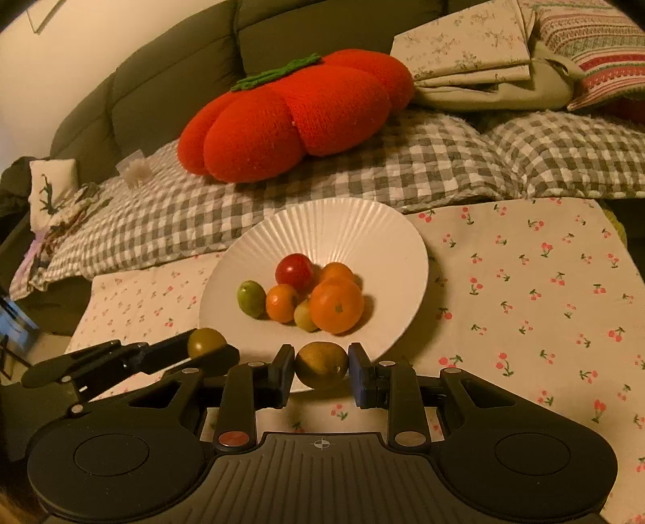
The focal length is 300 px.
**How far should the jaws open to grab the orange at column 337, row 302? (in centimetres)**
4.1

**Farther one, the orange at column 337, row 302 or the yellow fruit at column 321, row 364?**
orange

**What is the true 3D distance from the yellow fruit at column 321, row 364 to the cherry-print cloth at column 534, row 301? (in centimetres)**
19.8

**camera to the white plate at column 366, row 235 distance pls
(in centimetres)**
28.6

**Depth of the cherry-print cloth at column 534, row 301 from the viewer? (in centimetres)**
20.9

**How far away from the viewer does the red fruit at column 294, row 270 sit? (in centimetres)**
27.7

